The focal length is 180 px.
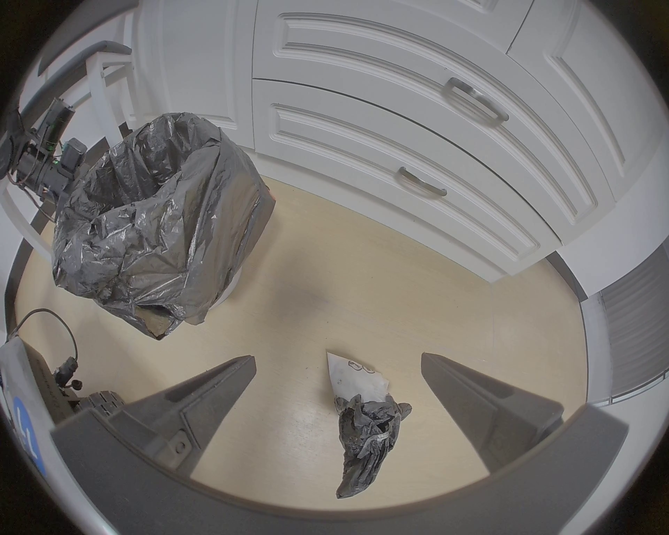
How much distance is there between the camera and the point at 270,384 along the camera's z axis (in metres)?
0.257

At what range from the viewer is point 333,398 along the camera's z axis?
0.875 ft

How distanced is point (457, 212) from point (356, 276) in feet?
0.881

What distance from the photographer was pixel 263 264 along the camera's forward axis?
0.353 m

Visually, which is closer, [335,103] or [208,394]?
[208,394]

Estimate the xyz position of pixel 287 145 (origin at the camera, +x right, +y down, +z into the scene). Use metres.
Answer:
(-0.106, -0.276, 0.355)

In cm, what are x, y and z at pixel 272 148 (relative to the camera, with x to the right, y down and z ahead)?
(-15.0, -28.5, 37.5)

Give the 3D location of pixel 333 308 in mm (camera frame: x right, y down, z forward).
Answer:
(-2, 79, 342)

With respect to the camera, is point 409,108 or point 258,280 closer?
point 409,108

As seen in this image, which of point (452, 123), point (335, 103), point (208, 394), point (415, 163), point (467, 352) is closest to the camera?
point (208, 394)

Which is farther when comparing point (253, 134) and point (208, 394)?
point (253, 134)

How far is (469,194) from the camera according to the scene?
0.298 m

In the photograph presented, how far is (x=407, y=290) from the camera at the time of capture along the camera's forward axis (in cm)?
39.7

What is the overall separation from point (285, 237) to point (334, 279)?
0.145 meters

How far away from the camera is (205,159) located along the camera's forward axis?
126 millimetres

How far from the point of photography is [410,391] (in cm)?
29.3

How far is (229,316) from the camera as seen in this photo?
29.3 cm

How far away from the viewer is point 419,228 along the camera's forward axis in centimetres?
43.0

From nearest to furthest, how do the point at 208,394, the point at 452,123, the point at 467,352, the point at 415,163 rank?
the point at 208,394 < the point at 452,123 < the point at 415,163 < the point at 467,352

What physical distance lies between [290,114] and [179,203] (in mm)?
320

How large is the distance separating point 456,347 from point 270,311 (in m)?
0.419

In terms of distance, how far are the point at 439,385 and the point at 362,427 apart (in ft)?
0.395

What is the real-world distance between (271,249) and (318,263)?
0.349ft
